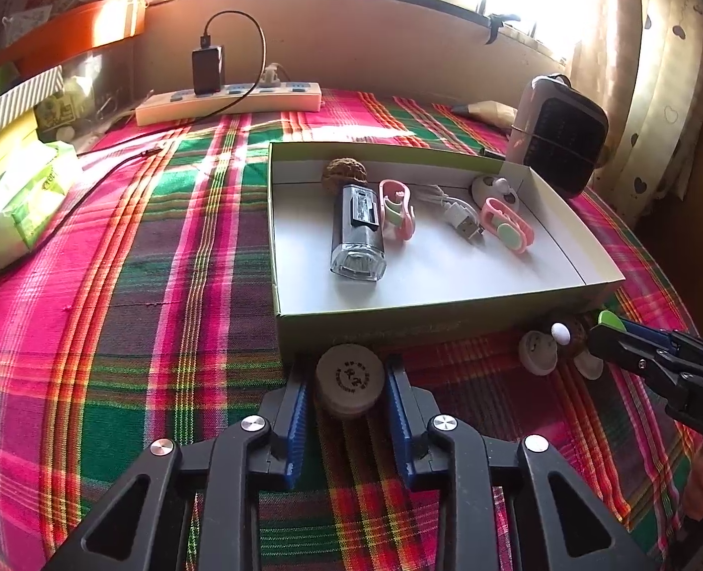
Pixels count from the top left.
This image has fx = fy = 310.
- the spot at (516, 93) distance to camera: 20.2 in.
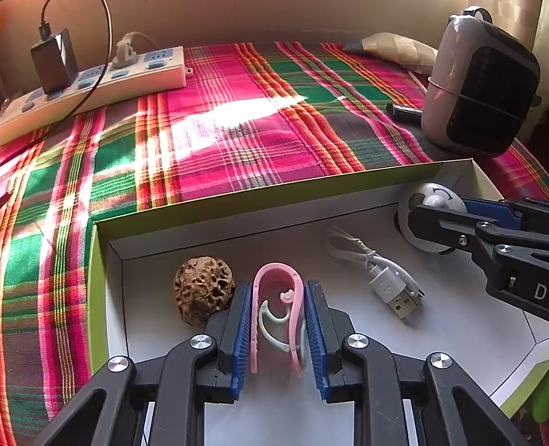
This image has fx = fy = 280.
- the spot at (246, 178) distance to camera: 7.0 in.
